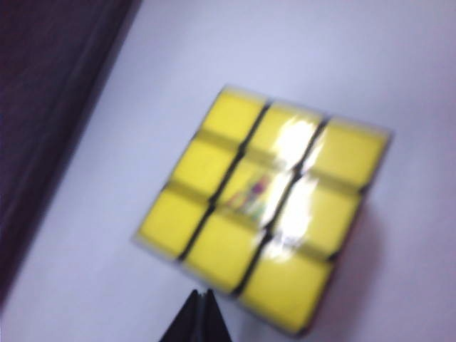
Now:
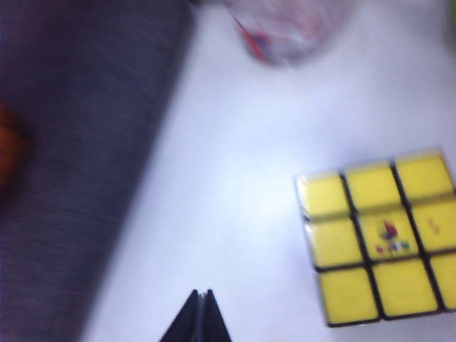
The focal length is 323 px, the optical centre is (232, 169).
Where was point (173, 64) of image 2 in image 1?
out of view
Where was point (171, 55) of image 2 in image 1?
out of view
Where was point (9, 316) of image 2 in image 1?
out of view
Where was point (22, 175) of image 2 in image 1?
out of view
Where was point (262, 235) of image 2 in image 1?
hidden
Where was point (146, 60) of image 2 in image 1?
out of view
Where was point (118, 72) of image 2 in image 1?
out of view
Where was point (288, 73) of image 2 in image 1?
out of view
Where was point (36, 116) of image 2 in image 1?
out of view
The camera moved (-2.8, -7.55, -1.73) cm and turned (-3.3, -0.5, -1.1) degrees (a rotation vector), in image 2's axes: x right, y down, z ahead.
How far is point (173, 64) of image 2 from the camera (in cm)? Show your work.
In image 1: out of view, so can't triangulate
Depth ≈ 24.3 cm
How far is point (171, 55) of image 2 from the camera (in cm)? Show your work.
In image 1: out of view, so can't triangulate
Depth ≈ 24.4 cm
